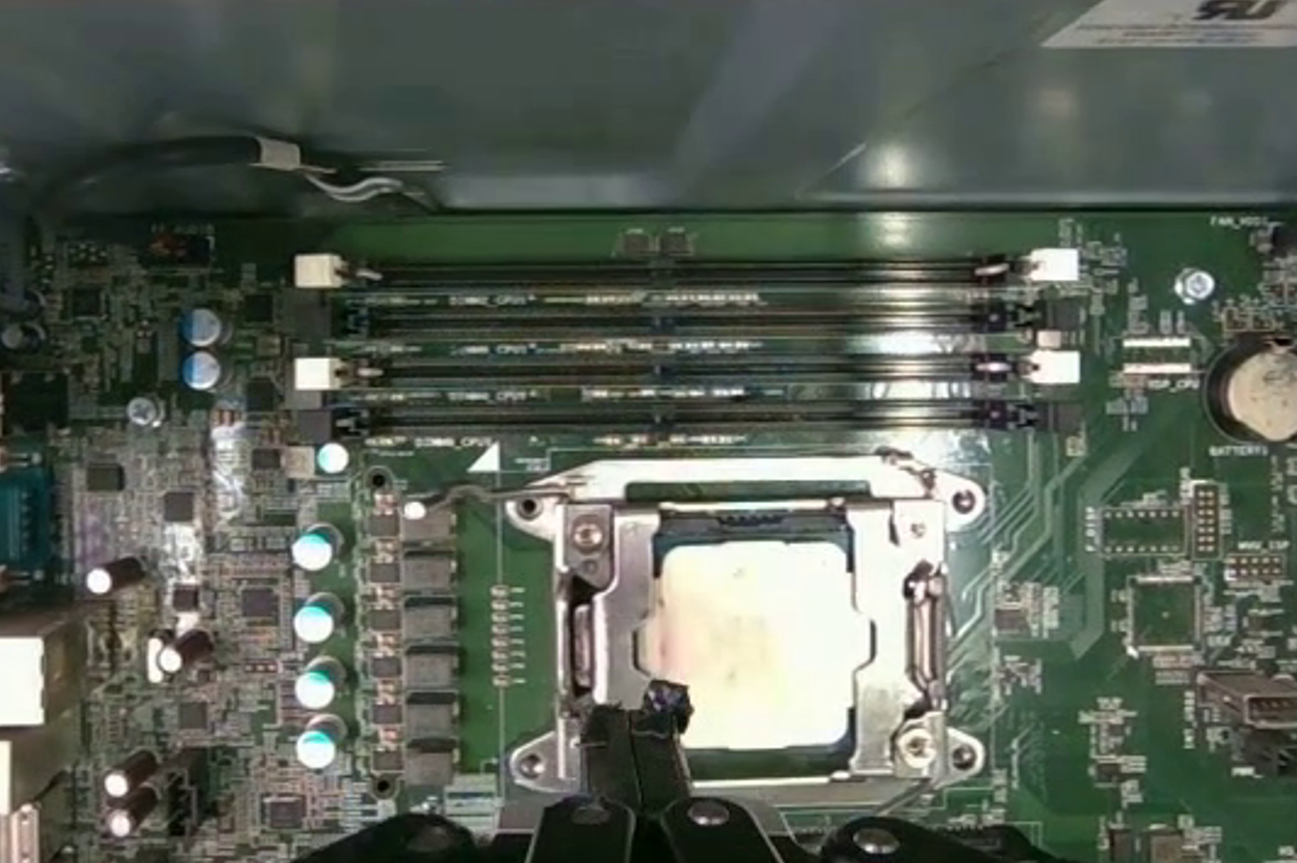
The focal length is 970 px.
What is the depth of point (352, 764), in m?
0.210
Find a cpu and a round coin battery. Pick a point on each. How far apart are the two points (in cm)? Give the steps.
Cpu: at (756, 627), depth ≈ 20.3 cm
Round coin battery: at (1261, 391), depth ≈ 20.7 cm
Gap across the image ≈ 12.1 cm
Depth gap = 20.7 - 20.3 = 0.4 cm
Straight-line distance = √(gap across the image² + depth gap²) = √(12.1² + 0.4²) = 12.1 cm
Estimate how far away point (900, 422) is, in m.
0.210
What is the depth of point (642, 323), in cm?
21.0
